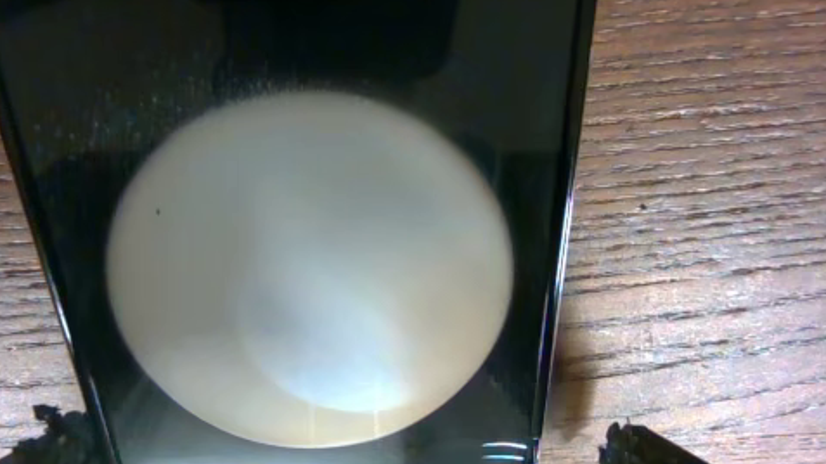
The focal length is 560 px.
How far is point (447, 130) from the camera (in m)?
0.07
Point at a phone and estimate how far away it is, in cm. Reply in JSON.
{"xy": [142, 35], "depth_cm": 6.6}
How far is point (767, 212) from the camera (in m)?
0.09
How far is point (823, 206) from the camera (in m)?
0.09
